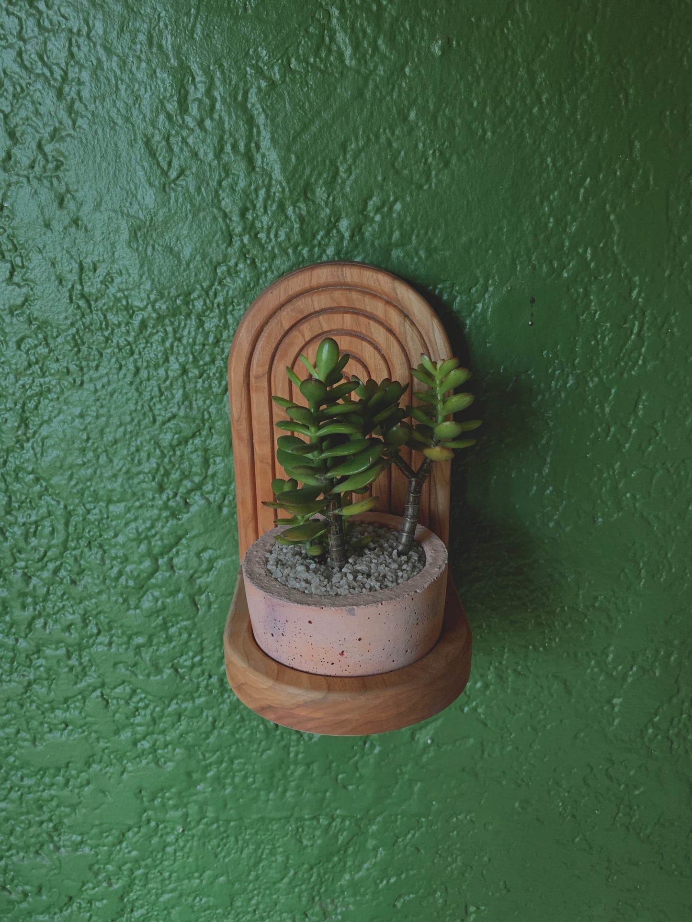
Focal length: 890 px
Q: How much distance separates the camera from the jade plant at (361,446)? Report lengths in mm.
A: 370 millimetres
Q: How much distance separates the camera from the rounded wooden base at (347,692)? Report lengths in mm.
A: 367 millimetres
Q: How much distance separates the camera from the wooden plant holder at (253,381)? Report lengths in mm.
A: 449 millimetres
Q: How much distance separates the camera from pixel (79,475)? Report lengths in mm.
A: 481 millimetres
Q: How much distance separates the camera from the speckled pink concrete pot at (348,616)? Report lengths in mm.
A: 366 millimetres
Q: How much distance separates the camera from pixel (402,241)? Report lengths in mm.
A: 458 millimetres
